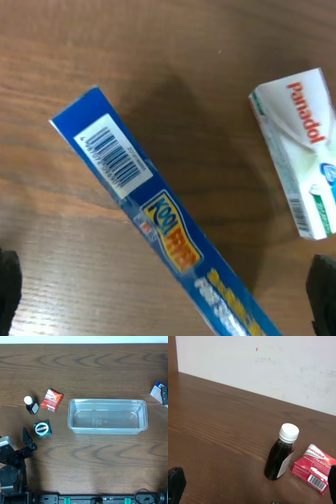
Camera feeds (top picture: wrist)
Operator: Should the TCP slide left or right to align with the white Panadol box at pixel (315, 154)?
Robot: Right
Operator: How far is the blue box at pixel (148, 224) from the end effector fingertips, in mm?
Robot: 37 mm
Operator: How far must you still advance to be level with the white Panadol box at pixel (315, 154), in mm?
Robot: 130 mm
